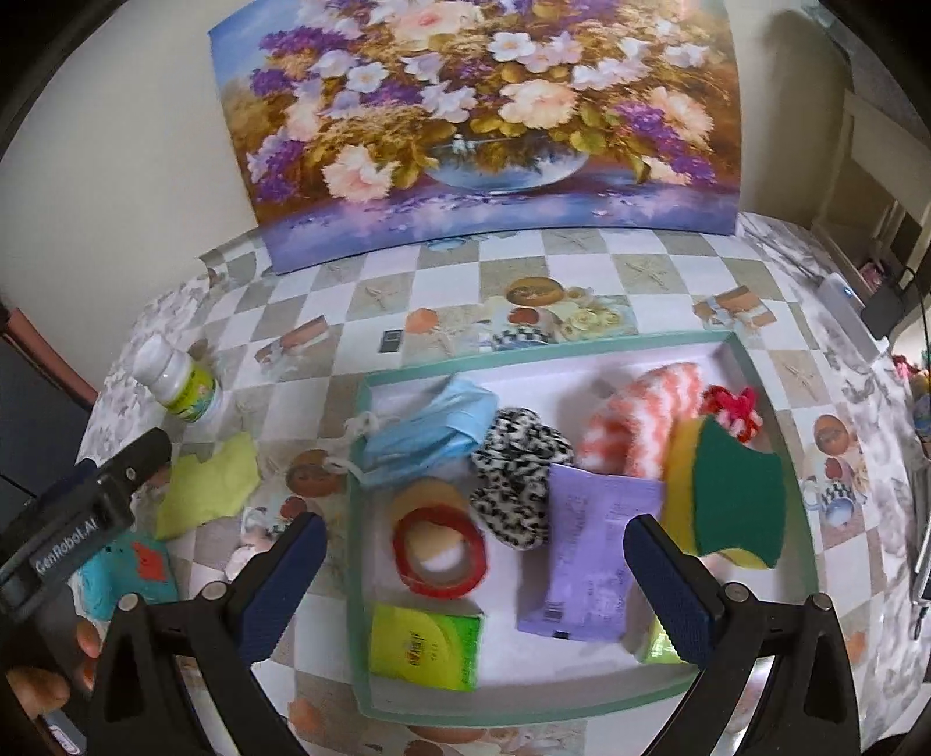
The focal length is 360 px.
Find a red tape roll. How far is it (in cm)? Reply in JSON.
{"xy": [441, 515], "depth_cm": 20.3}
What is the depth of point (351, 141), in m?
0.287
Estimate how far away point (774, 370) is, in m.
0.231
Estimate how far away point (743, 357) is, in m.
0.215
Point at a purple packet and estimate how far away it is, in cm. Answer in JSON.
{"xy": [593, 507], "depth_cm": 16.8}
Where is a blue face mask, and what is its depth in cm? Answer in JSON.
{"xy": [454, 423], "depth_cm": 18.6}
